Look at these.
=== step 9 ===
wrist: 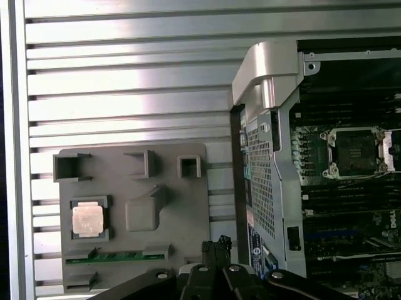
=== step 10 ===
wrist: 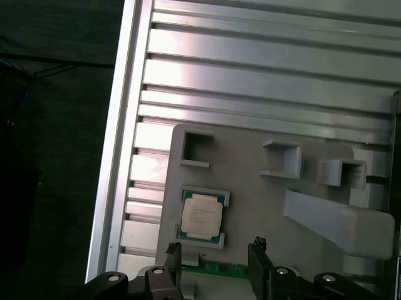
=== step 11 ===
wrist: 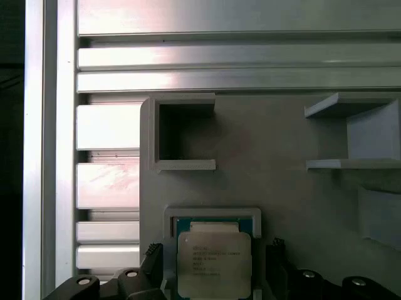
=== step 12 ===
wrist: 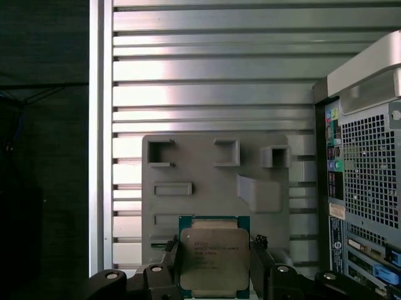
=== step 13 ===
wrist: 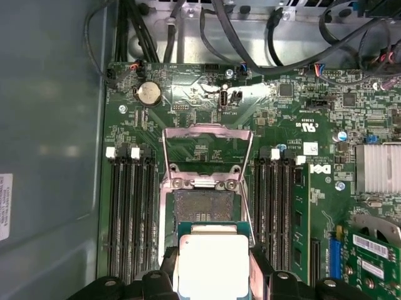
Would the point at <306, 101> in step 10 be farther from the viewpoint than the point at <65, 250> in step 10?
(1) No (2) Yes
1
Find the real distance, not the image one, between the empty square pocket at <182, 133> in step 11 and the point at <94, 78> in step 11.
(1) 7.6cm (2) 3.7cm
1
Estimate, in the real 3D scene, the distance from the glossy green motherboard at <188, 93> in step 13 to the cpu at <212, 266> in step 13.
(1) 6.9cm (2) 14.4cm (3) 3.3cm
2
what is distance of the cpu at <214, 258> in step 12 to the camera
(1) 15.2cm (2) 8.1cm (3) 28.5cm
1
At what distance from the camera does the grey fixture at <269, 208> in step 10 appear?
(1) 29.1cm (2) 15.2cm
1
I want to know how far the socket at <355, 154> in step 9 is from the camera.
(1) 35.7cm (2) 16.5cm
1
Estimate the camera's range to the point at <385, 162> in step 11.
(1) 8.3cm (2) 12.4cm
2
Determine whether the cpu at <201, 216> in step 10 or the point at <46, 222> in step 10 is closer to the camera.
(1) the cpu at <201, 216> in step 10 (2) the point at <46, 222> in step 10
1
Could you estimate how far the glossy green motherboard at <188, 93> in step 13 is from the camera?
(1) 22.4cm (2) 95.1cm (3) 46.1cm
1
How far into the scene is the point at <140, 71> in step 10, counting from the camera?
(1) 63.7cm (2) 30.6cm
2
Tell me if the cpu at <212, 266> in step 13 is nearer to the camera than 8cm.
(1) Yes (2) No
2
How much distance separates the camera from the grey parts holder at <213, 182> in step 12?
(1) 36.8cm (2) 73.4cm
1
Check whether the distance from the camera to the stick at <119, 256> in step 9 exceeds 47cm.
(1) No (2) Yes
1
